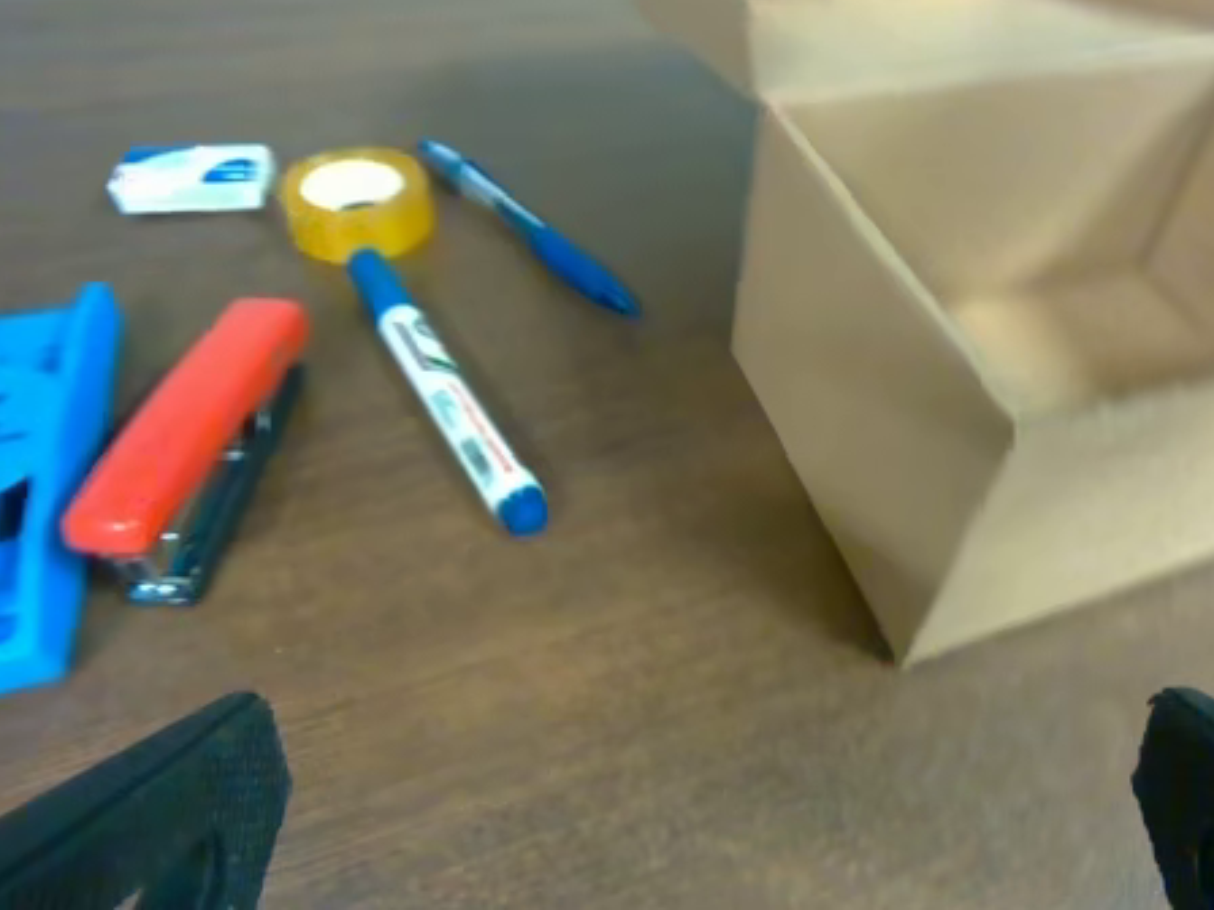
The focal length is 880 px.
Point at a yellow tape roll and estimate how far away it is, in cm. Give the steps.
Position in the image: (356, 193)
Endpoints: (285, 215), (430, 194)
Span in the image = sqrt((430 - 285)^2 + (215 - 194)^2) = 147 px
True span ≈ 5.4 cm
Distance from the camera = focal length * true span / span in the image = 880 * 5.4 / 147 = 32.3 cm
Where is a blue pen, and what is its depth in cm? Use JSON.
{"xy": [464, 177], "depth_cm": 37.0}
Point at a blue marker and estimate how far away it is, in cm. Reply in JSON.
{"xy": [513, 494], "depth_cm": 26.0}
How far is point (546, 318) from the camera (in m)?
0.33
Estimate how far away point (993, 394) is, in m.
0.18
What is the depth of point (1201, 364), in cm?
34.2
